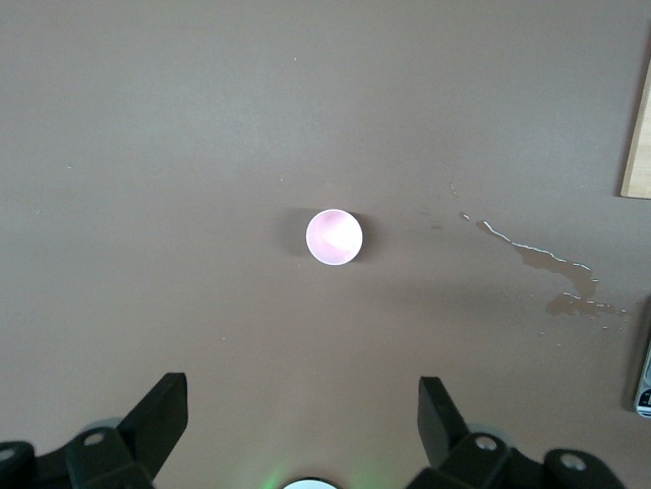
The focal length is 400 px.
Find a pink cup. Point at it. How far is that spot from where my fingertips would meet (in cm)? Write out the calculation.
Where the fingertips would meet: pixel (303, 398), depth ~ 16.4 cm
Pink cup: pixel (333, 236), depth ~ 62.4 cm
Forward = object depth - fingertip depth = 62.4 - 16.4 = 46.0 cm
Right of the fingertips ~ 1.7 cm
Down from the fingertips ~ -8.1 cm
Total distance = sqrt(forward**2 + right**2 + down**2) = sqrt(46.0**2 + 1.7**2 + (-8.1)**2) = 46.7 cm
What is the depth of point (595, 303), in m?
0.613
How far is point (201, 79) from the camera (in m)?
0.596
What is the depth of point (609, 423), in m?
0.648
